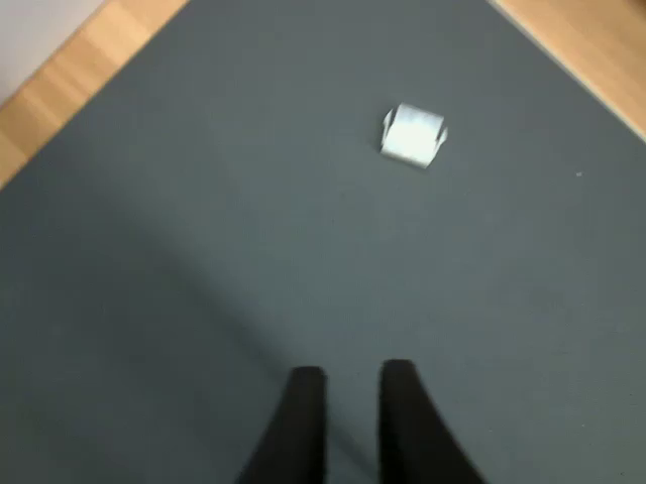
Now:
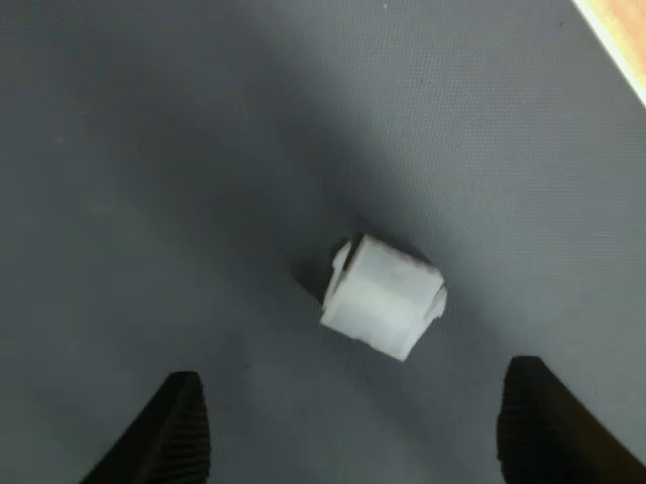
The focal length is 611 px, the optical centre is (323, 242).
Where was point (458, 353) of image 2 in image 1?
[458, 171]
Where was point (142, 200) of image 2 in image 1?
[282, 108]
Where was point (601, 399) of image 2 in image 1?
[541, 188]
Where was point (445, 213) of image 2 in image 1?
[438, 95]
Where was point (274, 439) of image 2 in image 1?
[362, 238]
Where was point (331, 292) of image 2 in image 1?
[385, 136]
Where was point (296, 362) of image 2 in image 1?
[370, 188]
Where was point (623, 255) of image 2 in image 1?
[533, 106]
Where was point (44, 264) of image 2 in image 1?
[230, 149]
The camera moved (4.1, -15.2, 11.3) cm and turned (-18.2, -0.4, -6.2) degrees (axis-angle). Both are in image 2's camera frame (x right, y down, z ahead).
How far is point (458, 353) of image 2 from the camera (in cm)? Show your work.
Same point in image 1: (458, 171)
Lens distortion: small
Without the rotation = (458, 171) rotated by (18.2, 0.4, 6.2) degrees = (494, -23)
Parallax in y = -23 − 353 = -376 px
Pixels from centre = -23 − 242 = -265 px
Depth = (focal length × move down − pixels from centre × move ahead) / parallax = (611 × (-15.2) − (-265) × 11.3) / (-376) = (-9287.2 − (-2994.5)) / (-376) = -6292.7 / (-376) = 16.7 cm
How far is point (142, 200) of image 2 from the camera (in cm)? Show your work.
Same point in image 1: (282, 108)
Lens distortion: small
Without the rotation = (282, 108) rotated by (18.2, 0.4, 6.2) degrees = (309, -123)
Parallax in y = -123 − 200 = -323 px
Pixels from centre = -123 − 242 = -365 px
Depth = (focal length × move down − pixels from centre × move ahead) / parallax = (611 × (-15.2) − (-365) × 11.3) / (-323) = (-9287.2 − (-4124.5)) / (-323) = -5162.7 / (-323) = 16.0 cm
